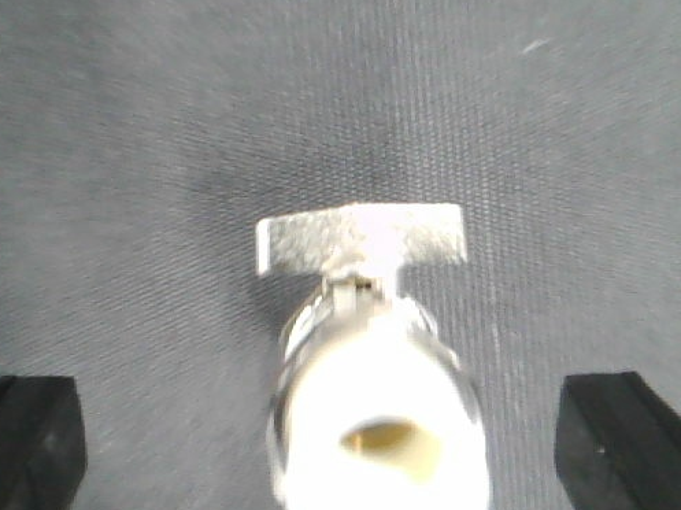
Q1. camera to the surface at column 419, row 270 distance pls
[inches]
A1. 7.1 inches

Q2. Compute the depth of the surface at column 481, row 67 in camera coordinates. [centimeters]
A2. 17.4 centimeters

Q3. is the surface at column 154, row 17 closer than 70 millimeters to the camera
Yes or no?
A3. No

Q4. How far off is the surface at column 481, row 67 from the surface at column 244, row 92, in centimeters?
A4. 6.1 centimeters

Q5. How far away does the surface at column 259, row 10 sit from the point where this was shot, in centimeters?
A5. 16.9 centimeters

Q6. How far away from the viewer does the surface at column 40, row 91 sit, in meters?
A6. 0.169 meters

